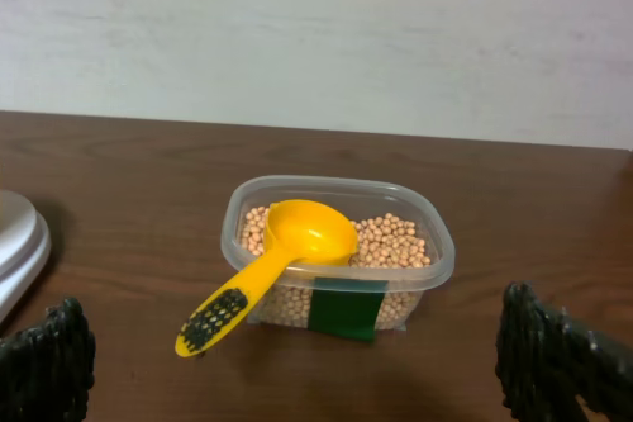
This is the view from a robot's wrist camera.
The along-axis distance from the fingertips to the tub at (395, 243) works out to 200 mm.
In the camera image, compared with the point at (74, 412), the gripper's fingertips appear higher.
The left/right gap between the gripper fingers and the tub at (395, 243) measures 84 mm right.
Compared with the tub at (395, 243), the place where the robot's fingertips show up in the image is lower.
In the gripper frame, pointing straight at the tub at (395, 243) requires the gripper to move down.
